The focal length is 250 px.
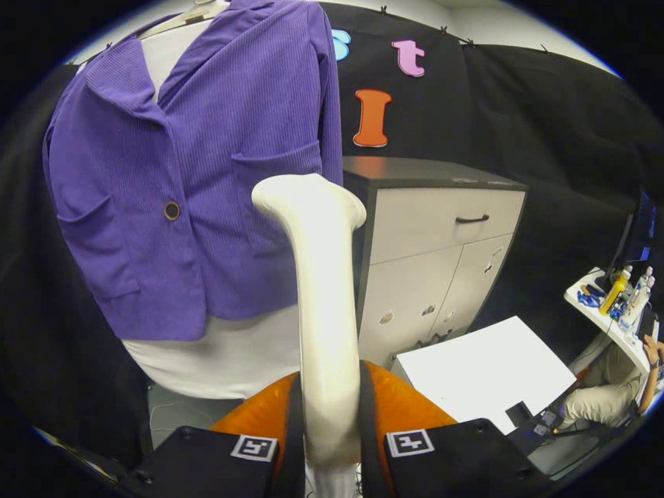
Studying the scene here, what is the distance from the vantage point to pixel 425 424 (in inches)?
2.71

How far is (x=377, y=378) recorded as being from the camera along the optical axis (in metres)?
0.11

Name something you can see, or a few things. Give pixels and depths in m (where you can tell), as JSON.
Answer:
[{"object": "purple jacket", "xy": [196, 183], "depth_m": 0.258}, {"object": "white garment steamer", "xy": [320, 290], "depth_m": 0.127}, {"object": "white mannequin torso", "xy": [226, 356], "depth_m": 0.348}, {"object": "white table", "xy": [486, 369], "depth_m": 0.551}, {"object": "seated person", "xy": [616, 388]}, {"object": "white cabinet", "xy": [444, 253], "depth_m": 0.513}]

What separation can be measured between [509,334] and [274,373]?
782mm

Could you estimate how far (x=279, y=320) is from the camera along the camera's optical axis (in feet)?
1.18

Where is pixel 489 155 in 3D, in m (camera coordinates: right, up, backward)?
(0.887, 0.640, -1.162)

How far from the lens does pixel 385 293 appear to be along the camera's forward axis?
1.636 ft

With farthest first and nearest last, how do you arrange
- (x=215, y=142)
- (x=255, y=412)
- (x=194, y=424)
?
(x=194, y=424) > (x=215, y=142) > (x=255, y=412)

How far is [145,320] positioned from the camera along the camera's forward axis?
0.28 m

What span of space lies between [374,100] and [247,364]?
1.19m

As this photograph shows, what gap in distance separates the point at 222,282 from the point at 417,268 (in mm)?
371

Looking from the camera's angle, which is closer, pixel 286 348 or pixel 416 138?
pixel 286 348

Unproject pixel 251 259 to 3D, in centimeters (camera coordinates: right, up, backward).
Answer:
(-10.3, -1.4, -31.7)

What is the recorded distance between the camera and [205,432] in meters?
0.06

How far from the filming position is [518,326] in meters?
0.71

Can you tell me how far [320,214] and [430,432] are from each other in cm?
13.5

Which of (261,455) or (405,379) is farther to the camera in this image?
(405,379)

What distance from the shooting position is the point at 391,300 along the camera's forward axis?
0.52 m
